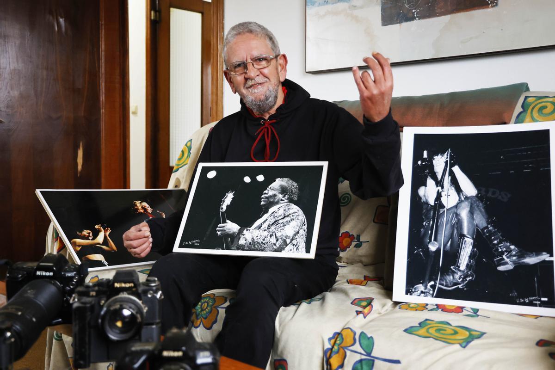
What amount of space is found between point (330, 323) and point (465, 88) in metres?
1.08

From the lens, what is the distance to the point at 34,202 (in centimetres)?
285

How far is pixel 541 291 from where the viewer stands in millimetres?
982

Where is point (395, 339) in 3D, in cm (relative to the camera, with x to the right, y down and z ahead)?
(23, 31, 90)

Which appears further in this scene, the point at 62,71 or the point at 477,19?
the point at 62,71

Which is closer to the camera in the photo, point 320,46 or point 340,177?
point 340,177

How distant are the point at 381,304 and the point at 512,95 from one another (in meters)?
0.72

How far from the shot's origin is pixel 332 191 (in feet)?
4.21

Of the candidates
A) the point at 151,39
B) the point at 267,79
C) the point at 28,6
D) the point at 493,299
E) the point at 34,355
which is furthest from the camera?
the point at 151,39

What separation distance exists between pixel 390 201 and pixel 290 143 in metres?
0.36

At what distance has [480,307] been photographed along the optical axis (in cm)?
102

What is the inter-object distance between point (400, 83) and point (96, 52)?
2.25 meters

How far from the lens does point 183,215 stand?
132cm

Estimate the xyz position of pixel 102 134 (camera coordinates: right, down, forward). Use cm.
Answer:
(-122, -35, 315)

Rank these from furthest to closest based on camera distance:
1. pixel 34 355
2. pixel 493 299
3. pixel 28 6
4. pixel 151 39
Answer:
pixel 151 39 > pixel 28 6 > pixel 34 355 > pixel 493 299

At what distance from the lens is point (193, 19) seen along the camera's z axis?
11.7ft

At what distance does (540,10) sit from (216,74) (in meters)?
1.52

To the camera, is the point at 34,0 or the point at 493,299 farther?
the point at 34,0

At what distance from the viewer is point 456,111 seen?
1.36 meters

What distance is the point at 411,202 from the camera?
3.89ft

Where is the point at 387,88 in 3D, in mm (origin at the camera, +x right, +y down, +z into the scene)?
(241, -212, 985)

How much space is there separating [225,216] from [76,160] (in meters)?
2.19

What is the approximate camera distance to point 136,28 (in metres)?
3.45
